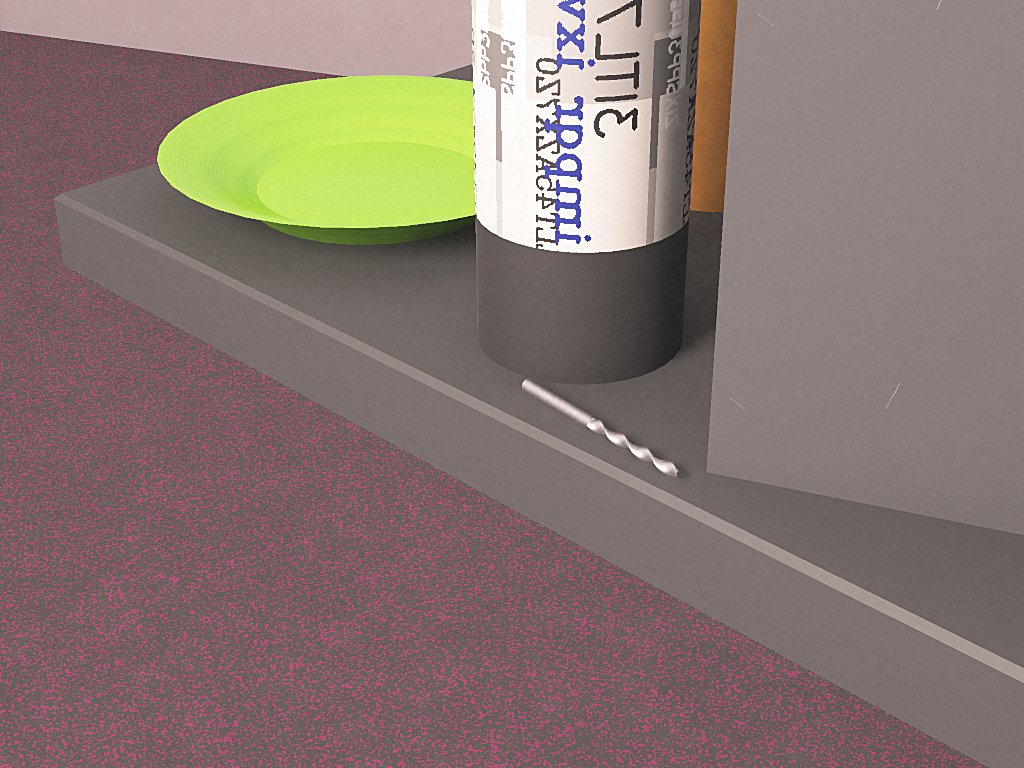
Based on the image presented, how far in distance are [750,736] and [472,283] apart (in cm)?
129.7

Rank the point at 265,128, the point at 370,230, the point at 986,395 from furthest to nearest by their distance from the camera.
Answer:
the point at 265,128, the point at 370,230, the point at 986,395

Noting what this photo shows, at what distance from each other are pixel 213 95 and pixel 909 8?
3319 mm

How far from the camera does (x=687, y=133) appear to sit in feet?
1.389

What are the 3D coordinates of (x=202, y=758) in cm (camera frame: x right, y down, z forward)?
(-32.5, 39.3, 167.4)

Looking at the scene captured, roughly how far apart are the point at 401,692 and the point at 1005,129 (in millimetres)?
1500

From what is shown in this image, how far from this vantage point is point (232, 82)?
3.595m

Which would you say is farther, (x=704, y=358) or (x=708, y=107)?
(x=708, y=107)

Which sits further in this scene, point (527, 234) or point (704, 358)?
point (704, 358)

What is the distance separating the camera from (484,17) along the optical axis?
0.408 m

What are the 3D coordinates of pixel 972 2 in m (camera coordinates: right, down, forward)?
(0.094, -0.078, 0.326)

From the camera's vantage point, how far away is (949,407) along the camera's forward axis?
0.369 metres

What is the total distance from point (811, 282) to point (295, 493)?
1793mm

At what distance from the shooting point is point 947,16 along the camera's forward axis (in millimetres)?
329

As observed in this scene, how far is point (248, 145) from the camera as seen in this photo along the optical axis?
57.7 cm

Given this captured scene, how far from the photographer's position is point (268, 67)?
3688mm

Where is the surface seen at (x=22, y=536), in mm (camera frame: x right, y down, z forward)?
(-623, 194, 2032)

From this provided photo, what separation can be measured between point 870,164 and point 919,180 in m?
0.011

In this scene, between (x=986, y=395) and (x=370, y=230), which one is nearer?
(x=986, y=395)

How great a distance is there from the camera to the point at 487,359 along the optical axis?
455mm

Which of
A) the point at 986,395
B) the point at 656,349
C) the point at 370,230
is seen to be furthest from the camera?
the point at 370,230

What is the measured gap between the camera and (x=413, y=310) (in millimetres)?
482

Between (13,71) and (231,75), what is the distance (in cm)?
50.8
